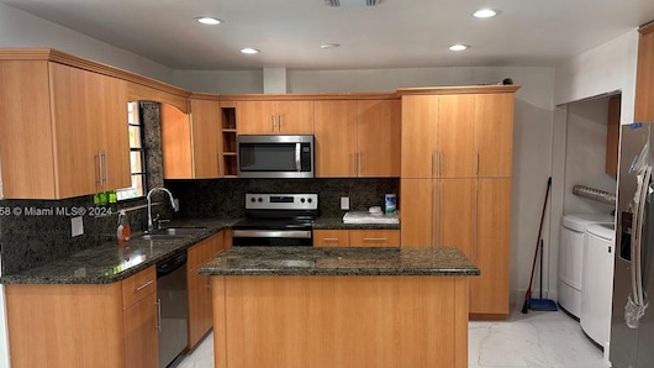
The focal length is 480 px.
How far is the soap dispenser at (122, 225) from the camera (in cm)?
363.5
